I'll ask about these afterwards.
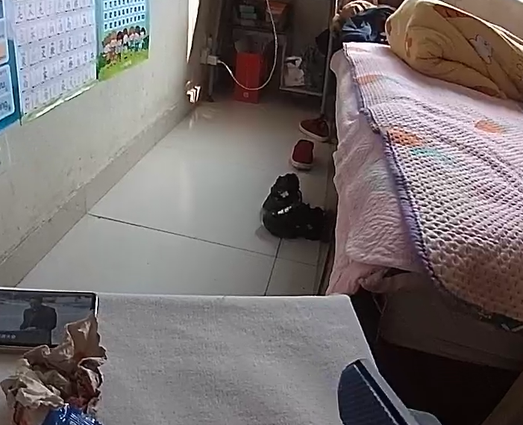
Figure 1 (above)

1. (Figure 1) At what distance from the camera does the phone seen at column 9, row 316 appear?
about 355 mm
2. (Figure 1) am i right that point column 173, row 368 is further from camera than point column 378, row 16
no
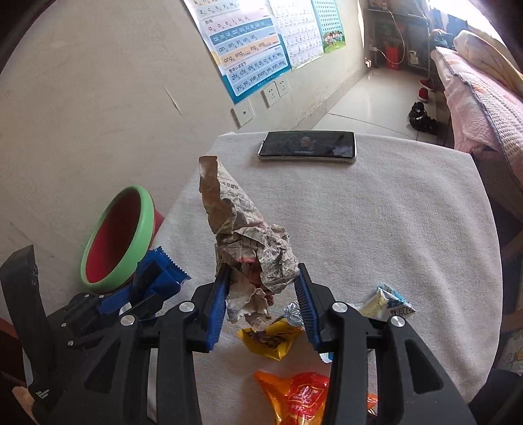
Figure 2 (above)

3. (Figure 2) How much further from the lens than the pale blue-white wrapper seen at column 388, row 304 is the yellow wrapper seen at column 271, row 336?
about 26 mm
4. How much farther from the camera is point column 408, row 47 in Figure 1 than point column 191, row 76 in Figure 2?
1010 mm
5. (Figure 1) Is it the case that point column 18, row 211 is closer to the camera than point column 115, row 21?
yes
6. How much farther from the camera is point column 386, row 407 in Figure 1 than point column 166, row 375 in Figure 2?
51 mm
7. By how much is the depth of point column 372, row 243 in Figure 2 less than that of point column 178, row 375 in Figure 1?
146 mm
